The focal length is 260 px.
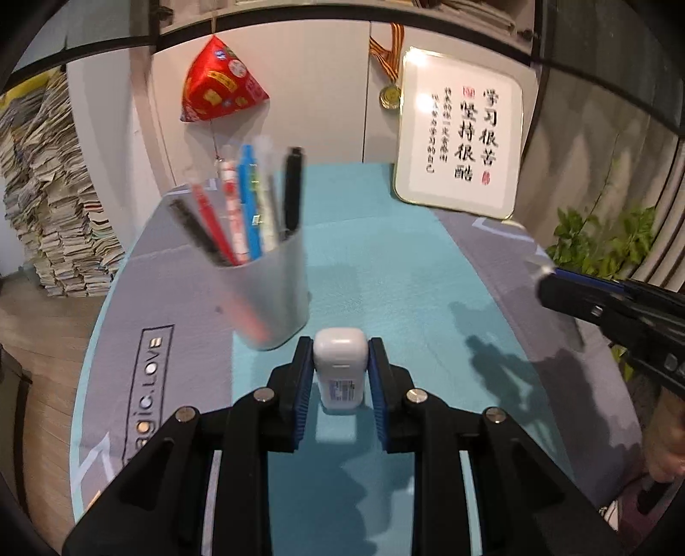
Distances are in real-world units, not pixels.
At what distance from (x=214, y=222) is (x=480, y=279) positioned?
0.852 ft

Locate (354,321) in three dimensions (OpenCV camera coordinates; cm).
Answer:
(0.9, 3.6, 22.1)

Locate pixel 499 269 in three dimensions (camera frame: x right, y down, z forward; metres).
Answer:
(0.183, -0.012, 0.272)

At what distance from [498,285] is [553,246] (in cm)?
37.0

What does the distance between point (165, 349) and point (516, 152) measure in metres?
0.501

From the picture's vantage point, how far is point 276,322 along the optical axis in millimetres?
181

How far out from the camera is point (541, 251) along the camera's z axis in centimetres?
30.0

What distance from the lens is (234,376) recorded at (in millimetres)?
180

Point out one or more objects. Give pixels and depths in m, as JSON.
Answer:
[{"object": "pen cup", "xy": [268, 291], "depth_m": 0.155}, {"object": "leaning pens", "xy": [253, 205], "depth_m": 0.171}, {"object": "desk mat", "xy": [385, 257], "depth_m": 0.276}, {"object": "white correction-fluid bottle", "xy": [341, 368], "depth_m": 0.113}]

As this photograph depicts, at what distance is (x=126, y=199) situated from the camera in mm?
509

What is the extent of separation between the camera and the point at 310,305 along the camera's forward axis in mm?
232

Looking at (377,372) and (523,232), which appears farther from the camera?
(523,232)

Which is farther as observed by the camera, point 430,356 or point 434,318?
point 434,318

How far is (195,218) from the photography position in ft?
0.453

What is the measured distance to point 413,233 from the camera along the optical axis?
0.307 meters

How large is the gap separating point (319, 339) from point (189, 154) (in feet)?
2.208

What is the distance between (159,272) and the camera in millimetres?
250

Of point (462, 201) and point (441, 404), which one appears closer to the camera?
point (441, 404)
